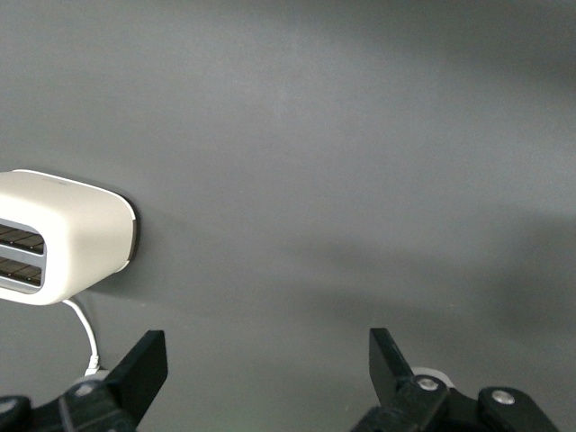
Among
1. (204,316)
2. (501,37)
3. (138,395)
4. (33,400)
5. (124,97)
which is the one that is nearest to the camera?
(138,395)

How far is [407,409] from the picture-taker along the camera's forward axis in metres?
0.093

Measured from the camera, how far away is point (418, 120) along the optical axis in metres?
0.489

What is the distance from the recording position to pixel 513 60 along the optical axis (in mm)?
463

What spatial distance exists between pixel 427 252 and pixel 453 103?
0.710 ft

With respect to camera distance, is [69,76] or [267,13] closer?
[267,13]

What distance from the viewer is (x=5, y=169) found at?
22.13 inches

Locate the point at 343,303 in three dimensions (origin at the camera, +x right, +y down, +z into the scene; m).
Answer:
(0.083, 0.133, 0.553)

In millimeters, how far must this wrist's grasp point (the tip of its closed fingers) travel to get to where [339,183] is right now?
380

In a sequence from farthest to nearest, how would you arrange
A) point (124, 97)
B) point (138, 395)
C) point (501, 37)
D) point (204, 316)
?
1. point (204, 316)
2. point (124, 97)
3. point (501, 37)
4. point (138, 395)

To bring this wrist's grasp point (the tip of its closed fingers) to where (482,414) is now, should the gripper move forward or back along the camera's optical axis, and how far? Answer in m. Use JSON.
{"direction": "back", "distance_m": 0.069}

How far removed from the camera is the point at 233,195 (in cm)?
53.6

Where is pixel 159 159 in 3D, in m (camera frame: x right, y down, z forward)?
(-0.202, -0.093, 0.536)

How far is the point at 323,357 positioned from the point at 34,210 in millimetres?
459

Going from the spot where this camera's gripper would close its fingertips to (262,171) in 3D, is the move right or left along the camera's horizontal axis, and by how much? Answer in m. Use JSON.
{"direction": "left", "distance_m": 0.032}

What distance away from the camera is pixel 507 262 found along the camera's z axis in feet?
1.692

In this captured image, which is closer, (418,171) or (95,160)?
(418,171)

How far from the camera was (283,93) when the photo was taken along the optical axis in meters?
0.499

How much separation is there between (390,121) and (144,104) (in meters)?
0.363

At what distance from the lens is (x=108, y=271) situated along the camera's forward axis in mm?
510

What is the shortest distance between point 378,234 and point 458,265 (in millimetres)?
130

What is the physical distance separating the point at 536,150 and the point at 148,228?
0.587m

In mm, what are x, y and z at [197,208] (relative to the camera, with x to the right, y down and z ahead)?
(-146, -18, 545)

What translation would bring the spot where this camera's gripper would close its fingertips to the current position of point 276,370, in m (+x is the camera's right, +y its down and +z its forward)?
(-0.013, 0.192, 0.423)

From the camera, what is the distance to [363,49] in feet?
1.569

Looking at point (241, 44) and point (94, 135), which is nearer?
point (241, 44)

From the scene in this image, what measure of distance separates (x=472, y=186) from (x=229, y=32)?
0.409m
